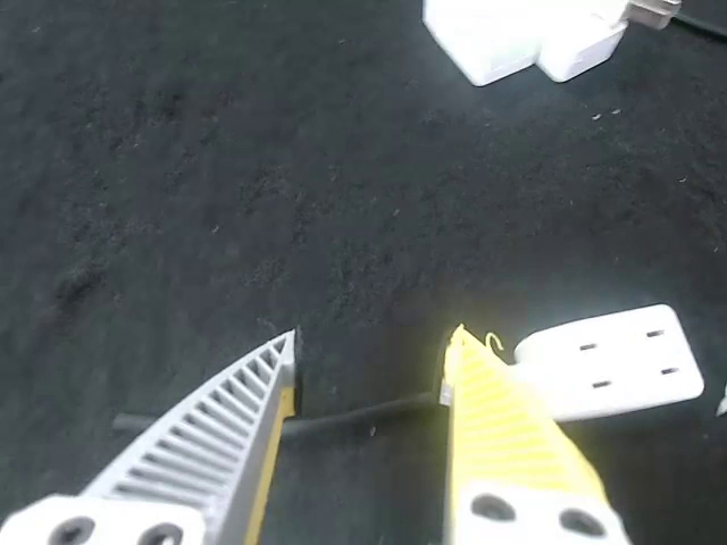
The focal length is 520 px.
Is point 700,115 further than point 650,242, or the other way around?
point 700,115

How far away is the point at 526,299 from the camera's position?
0.612ft

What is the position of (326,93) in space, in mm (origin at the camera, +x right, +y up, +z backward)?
(-10, 74, -223)

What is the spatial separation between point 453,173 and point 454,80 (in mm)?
47

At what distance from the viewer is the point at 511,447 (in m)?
0.09

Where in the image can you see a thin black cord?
(364, 416)

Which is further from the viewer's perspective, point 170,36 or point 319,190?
point 170,36

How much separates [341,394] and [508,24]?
0.16m

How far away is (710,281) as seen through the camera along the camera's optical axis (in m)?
0.19

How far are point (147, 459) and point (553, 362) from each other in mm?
125

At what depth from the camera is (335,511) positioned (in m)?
0.16

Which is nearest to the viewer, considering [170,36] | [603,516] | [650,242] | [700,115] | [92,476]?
[603,516]

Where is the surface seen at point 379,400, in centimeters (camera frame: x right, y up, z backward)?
(1.0, -4.6, -17.5)

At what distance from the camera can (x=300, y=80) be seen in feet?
0.74

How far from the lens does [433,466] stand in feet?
0.55

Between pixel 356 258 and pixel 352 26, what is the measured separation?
0.12m

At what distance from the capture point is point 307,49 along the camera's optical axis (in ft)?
0.77

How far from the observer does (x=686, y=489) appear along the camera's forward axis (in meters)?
0.16
